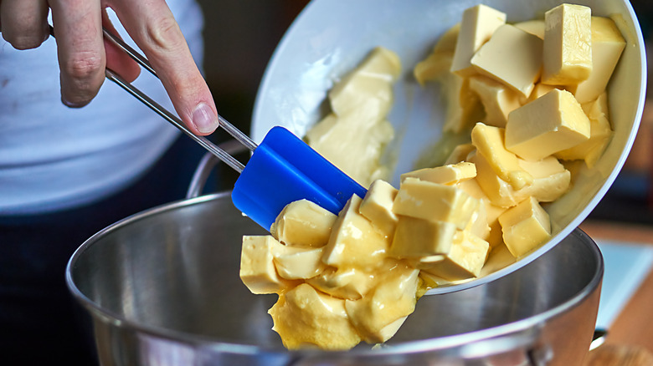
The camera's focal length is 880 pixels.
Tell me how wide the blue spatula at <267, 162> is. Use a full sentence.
The true width of the blue spatula at <267, 162> is 47 millimetres.
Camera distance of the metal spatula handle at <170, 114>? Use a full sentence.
The metal spatula handle at <170, 114> has a depth from the camera of 444 millimetres.
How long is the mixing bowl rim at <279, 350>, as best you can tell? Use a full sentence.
End to end, the mixing bowl rim at <279, 350> spans about 209 millimetres.
